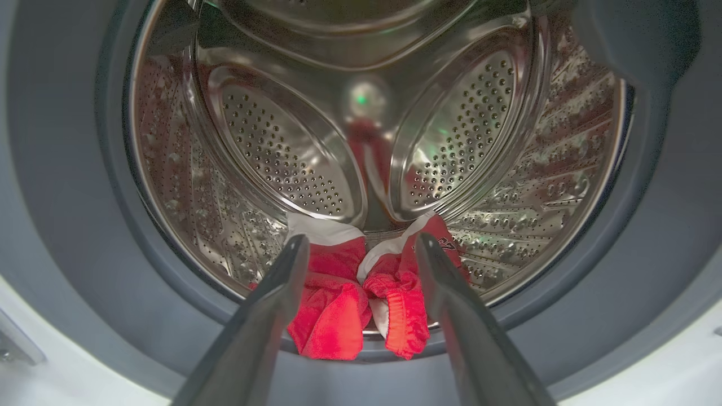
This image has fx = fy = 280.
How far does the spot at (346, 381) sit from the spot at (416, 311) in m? 0.080 meters
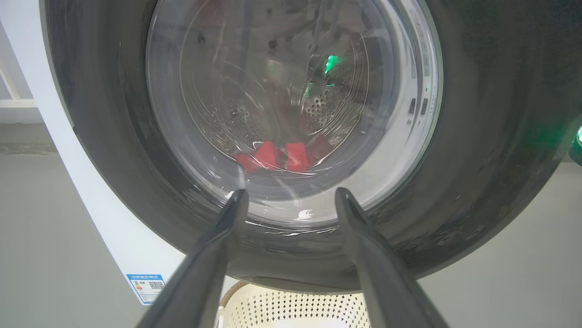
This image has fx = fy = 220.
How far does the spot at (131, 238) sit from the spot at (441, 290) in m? 0.750 meters
